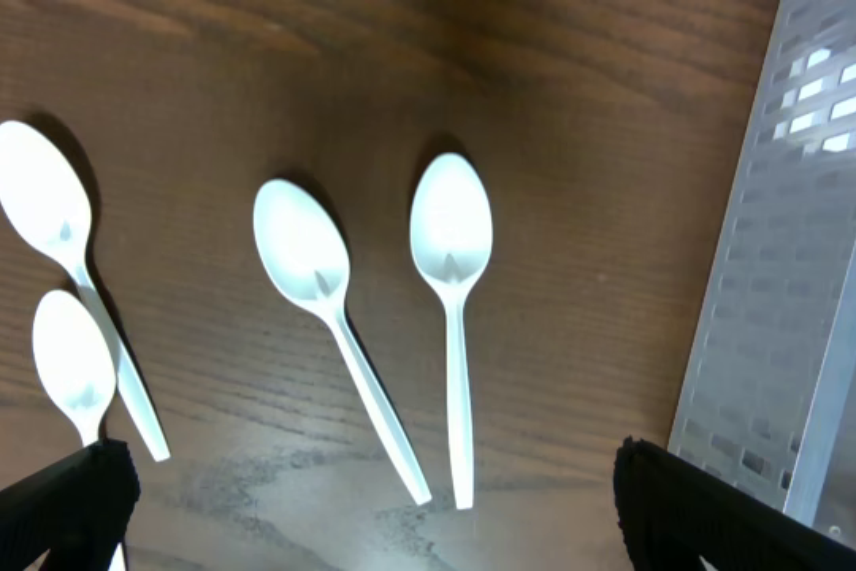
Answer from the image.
1. What forward distance along the approach axis separates the fingertips from the white spoon @ (70,348)? Roughly is fine. Don't use digits.
thirteen centimetres
2. left/right distance from the fingertips to the white spoon @ (70,348)
Roughly is fine. Don't use digits.
left fourteen centimetres
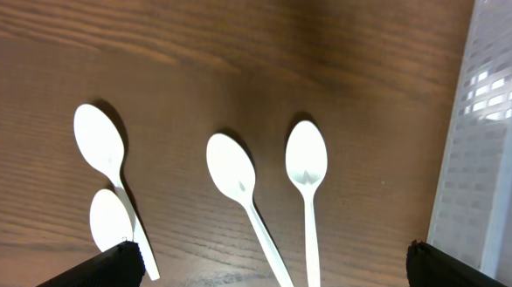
3. What forward distance along the approach axis separates the fingertips from the white spoon @ (229,162)? Roughly is fine. Don't use digits.
fifteen centimetres
4. left/right distance from the fingertips to the white spoon @ (229,162)
Roughly is fine. Don't use digits.
left four centimetres
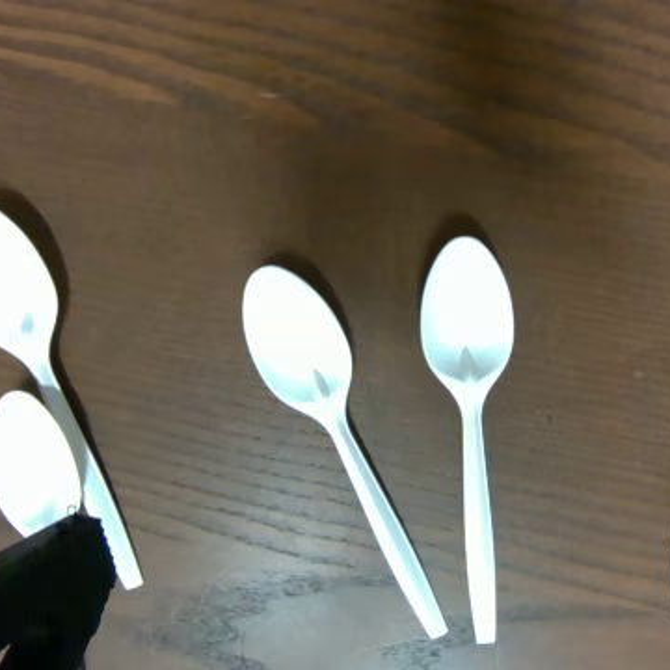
5. What forward distance along the approach axis separates the fingertips from the white spoon @ (30,456)? Roughly is fine. Don't use digits.
twelve centimetres
6. left/right distance from the fingertips to the white spoon @ (30,456)
Roughly is fine. Don't use digits.
left fourteen centimetres
